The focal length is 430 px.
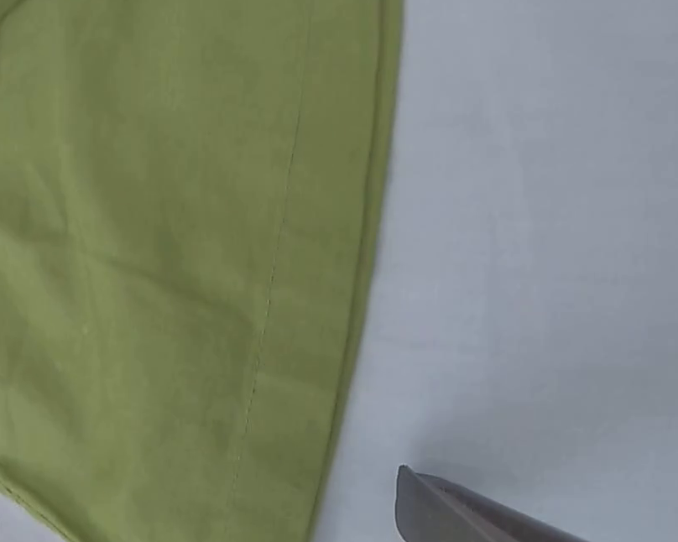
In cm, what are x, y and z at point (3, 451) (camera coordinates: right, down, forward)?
(-14.0, 8.3, 14.2)

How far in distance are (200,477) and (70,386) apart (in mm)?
64

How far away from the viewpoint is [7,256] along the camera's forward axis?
6.05 inches

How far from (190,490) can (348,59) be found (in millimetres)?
131

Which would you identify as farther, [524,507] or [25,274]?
[25,274]

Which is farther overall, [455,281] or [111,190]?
[111,190]

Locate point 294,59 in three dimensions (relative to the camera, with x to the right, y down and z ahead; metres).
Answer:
(-0.010, -0.063, 0.123)

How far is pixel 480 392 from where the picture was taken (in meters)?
0.101

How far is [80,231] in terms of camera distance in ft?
0.457

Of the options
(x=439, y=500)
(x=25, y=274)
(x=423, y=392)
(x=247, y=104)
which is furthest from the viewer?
(x=25, y=274)

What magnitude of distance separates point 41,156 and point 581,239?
0.641 ft

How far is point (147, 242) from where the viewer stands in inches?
5.03

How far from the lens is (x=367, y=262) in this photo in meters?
0.111

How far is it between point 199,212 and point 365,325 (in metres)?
0.059

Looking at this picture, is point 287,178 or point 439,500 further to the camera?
point 287,178

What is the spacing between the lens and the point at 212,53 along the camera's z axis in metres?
0.131

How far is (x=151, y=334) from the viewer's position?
0.405ft

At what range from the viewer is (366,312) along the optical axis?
11.1 cm

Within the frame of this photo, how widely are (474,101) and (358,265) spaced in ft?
0.164

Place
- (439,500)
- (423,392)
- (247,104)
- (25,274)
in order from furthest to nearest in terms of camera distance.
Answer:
(25,274)
(247,104)
(423,392)
(439,500)

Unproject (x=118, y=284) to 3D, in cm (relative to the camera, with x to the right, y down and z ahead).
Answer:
(-7.1, 0.4, 13.0)

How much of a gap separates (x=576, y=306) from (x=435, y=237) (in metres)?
0.036

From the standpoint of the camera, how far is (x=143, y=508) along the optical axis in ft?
0.382
